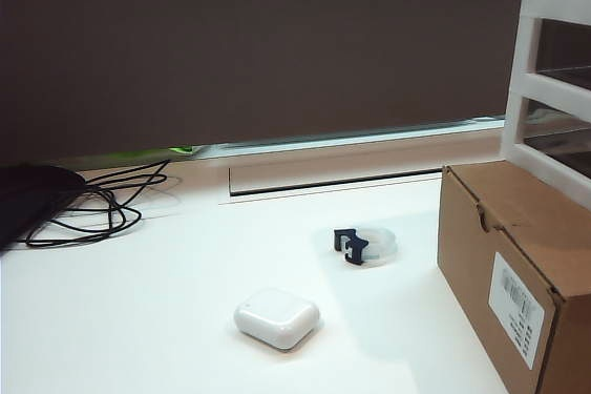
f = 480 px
(1) Tell me how wide the small white rounded case near x=278, y=317 is. (in millimeters) No need to be exact. Number only.
Solution: 51
(2) What's the z-distance of the small white rounded case near x=278, y=317 from the camera? (in millimeters) No need to be exact. Number only.
Solution: 316
